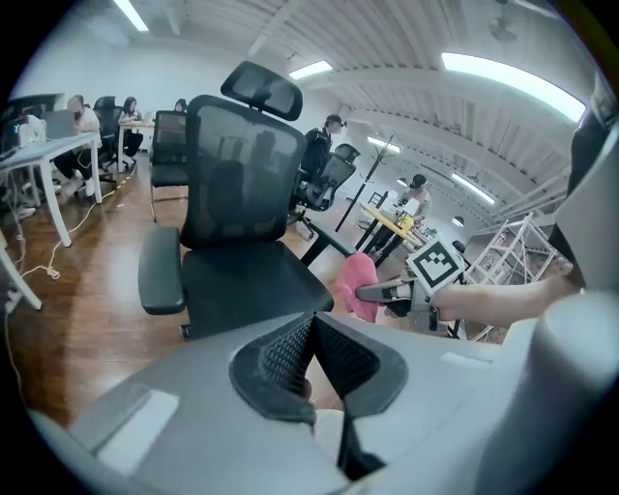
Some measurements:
<question>Check which of pixel <362, 143> and pixel <316, 306> is farther from the camera.</question>
<answer>pixel <362, 143></answer>
<question>I want to know how far pixel <436, 200> is from the camera. I need it in m. Round it. Number only.</question>
<answer>4.0</answer>
<question>Where in the image can you see the pink cloth?</question>
<answer><357, 284></answer>
